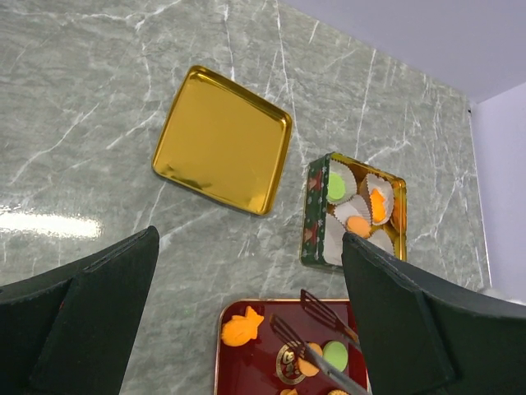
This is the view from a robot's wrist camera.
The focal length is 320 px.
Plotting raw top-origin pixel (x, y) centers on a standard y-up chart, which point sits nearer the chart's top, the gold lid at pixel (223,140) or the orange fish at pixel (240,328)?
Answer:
The orange fish
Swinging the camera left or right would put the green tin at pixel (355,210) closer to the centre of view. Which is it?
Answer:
Right
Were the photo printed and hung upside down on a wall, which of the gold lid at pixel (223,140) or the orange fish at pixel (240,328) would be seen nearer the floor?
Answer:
The gold lid
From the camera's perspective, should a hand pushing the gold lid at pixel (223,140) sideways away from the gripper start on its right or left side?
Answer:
Right
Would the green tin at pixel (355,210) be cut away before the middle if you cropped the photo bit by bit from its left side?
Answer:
No
